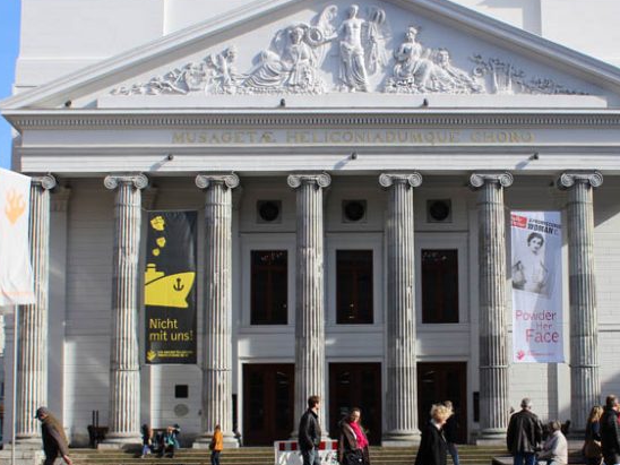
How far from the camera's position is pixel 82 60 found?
148ft

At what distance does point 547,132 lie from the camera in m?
39.9

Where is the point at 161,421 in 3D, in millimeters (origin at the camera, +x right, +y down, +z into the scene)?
(-5125, 6532, 42244)

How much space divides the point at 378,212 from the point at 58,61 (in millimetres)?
12990

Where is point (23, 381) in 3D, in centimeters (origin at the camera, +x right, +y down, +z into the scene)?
(-910, 476, 3930)

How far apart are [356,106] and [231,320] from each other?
819 cm

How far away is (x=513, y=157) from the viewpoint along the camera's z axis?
131ft

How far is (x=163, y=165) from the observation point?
40106mm

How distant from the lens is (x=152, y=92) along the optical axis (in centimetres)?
4050

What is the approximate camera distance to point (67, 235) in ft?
141

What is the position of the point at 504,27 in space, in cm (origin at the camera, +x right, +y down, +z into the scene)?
(639, -675, 3978)

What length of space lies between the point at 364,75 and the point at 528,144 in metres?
5.90

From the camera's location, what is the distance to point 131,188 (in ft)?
132

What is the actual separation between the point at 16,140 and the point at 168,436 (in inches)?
489

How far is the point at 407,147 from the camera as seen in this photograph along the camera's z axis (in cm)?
3985

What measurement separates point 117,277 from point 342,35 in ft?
35.8

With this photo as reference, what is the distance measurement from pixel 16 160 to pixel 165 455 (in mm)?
13371

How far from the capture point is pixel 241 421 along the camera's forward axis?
136ft
